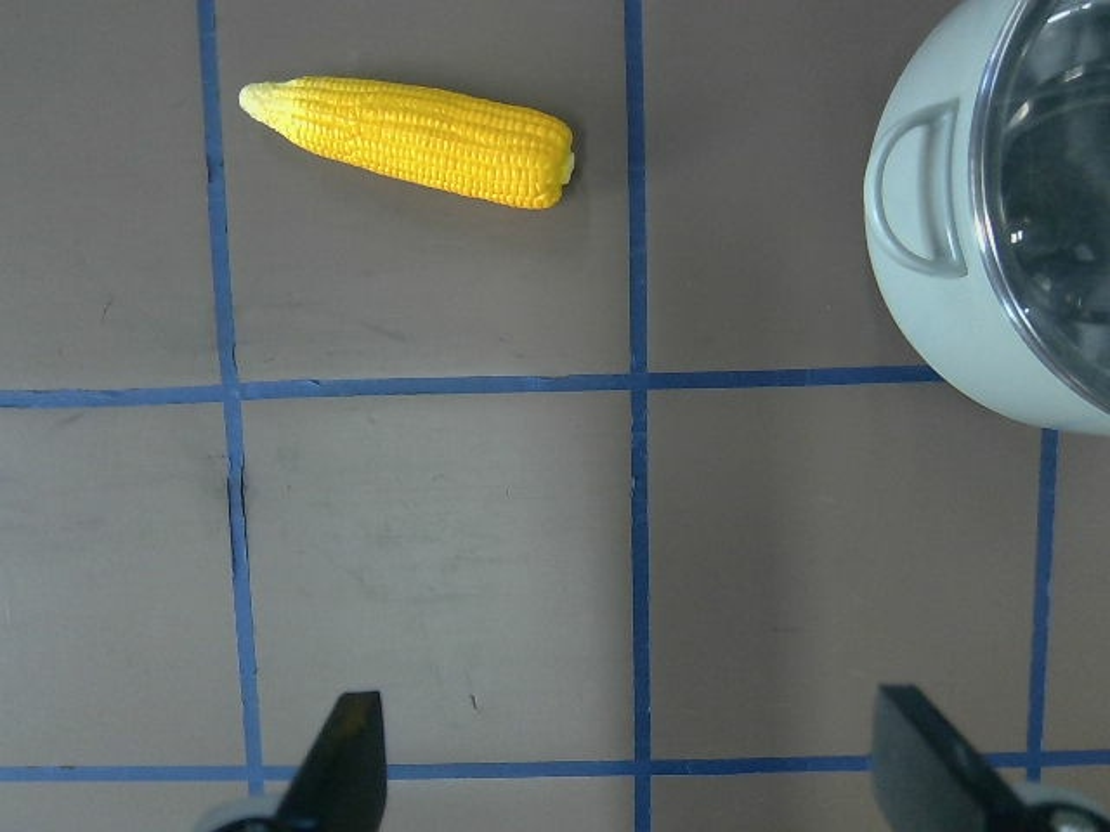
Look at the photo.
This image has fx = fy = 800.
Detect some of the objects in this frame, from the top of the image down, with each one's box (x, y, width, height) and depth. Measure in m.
white pot: [864, 0, 246, 435]; 0.340 m
yellow corn cob: [239, 76, 335, 132]; 0.408 m

